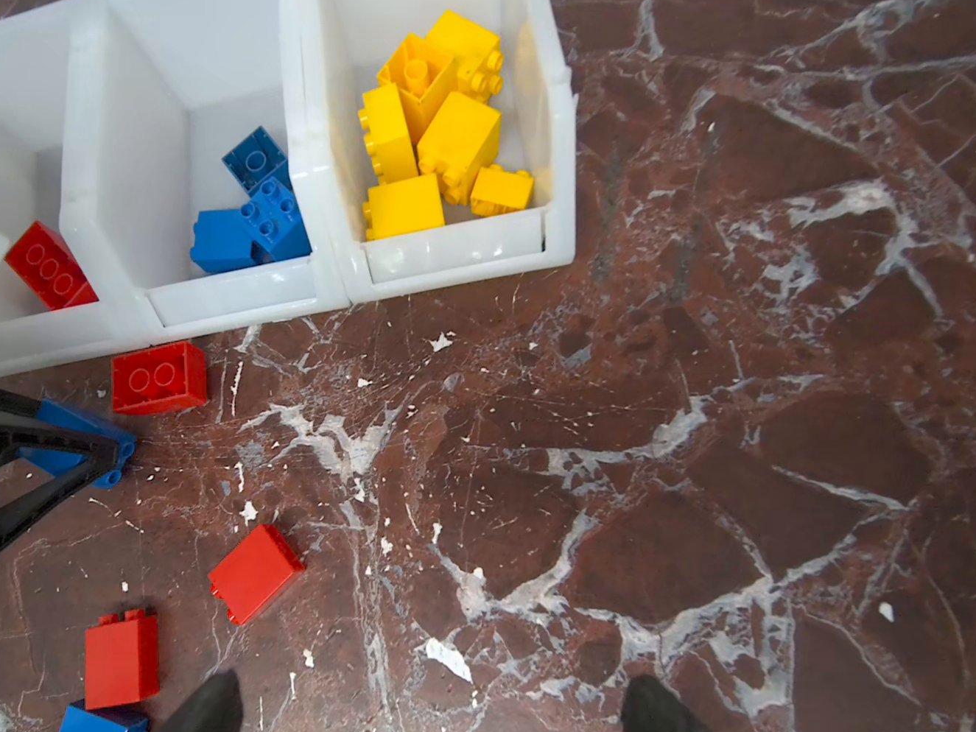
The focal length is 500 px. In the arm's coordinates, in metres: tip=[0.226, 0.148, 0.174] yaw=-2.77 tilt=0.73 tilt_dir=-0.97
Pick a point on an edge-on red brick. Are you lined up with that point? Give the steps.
Edge-on red brick: pixel (263, 565)
Where the gripper would land if it went straight down: (486, 600)
Error right in the image ~ -0.114 m
Error up in the image ~ 0.016 m
Image right, in the arm's axes = (cos(yaw), sin(yaw)) = (cos(-2.77), sin(-2.77)) = (-0.932, -0.363)
Image up, in the arm's axes = (-sin(yaw), cos(yaw)) = (0.363, -0.932)
Move = error right * image right + error up * image up = -0.114 * (-0.932, -0.363) + 0.016 * (0.363, -0.932) = (0.112, 0.026) m
New position = tip + move = (0.226, 0.148) + (0.112, 0.026) = (0.338, 0.174) m
Length of the move = sqrt(0.112**2 + 0.026**2) = 0.115 m
Lined up (within 0.02 m)? 0.115 >= 0.02, so no
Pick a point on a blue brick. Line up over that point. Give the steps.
Blue brick: pixel (253, 163)
Where the gripper would land if it went straight down: (486, 600)
Error right in the image ~ -0.132 m
Error up in the image ~ 0.240 m
Image right, in the arm's axes = (cos(yaw), sin(yaw)) = (cos(-2.77), sin(-2.77)) = (-0.932, -0.363)
Image up, in the arm's axes = (-sin(yaw), cos(yaw)) = (0.363, -0.932)
Move = error right * image right + error up * image up = -0.132 * (-0.932, -0.363) + 0.240 * (0.363, -0.932) = (0.210, -0.176) m
New position = tip + move = (0.226, 0.148) + (0.210, -0.176) = (0.436, -0.028) m
Length of the move = sqrt(0.210**2 + (-0.176)**2) = 0.274 m
Lined up already (within 0.02 m)? 0.274 >= 0.02, so no
